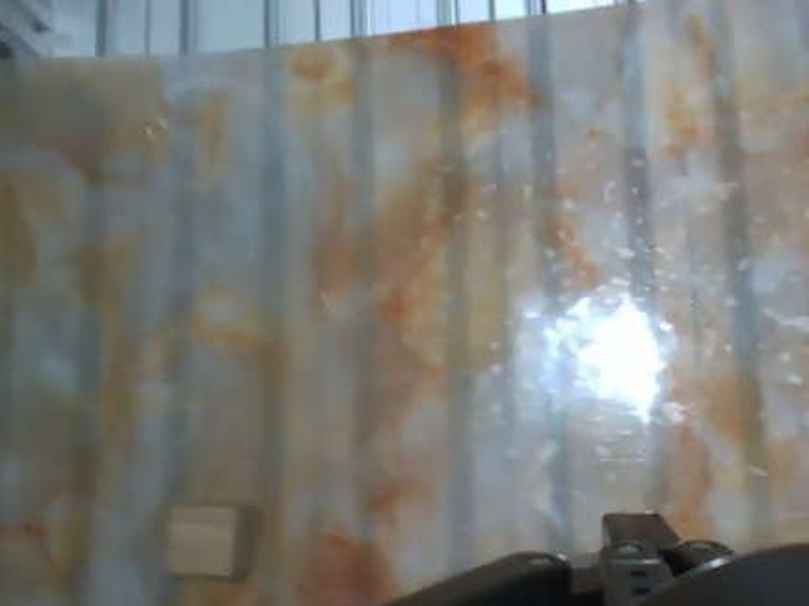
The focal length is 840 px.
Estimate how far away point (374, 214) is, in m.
0.416
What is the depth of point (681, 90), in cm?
41.7
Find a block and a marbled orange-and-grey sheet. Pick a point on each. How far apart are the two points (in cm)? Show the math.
Block: pixel (211, 530), depth: about 36.6 cm
Marbled orange-and-grey sheet: pixel (464, 287), depth: about 40.7 cm
Offset across the image: about 15.3 cm
Depth offset = 40.7 - 36.6 = 4.1 cm
Straight-line distance = sqrt(offset across the image^2 + depth offset^2) = sqrt(15.3^2 + 4.1^2) = 15.8 cm
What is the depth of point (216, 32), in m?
0.438
